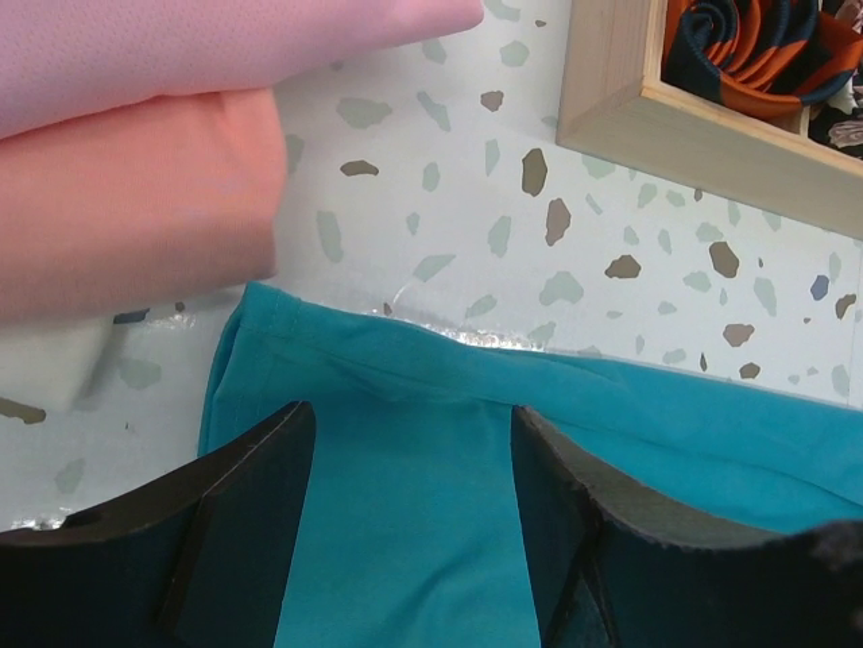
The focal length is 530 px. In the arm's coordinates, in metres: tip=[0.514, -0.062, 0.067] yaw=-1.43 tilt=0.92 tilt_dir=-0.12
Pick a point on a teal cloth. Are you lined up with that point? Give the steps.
Teal cloth: pixel (409, 559)
Going straight down, the gripper lands at: (374, 399)
Error right in the image ≈ 0.015 m
Error up in the image ≈ -0.062 m
Image right, in the arm's axes = (cos(yaw), sin(yaw)) = (cos(-1.43), sin(-1.43)) = (0.140, -0.990)
Image up, in the arm's axes = (-sin(yaw), cos(yaw)) = (0.990, 0.140)
Move = error right × image right + error up × image up = 0.015 × (0.140, -0.990) + (-0.062) × (0.990, 0.140) = (-0.059, -0.024) m
New position = tip + move = (0.514, -0.062) + (-0.059, -0.024) = (0.455, -0.086) m
Distance to move = √((-0.059)² + (-0.024)²) = 0.064 m
Lined up (within 0.02 m)? 0.064 ≥ 0.02, so no
